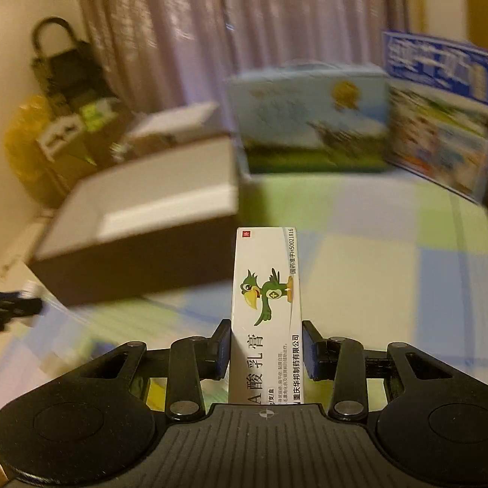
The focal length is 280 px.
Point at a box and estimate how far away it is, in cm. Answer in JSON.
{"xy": [265, 363], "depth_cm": 12.5}
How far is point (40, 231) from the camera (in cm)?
118.5
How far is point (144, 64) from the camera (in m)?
1.291
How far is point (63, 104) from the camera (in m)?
1.197
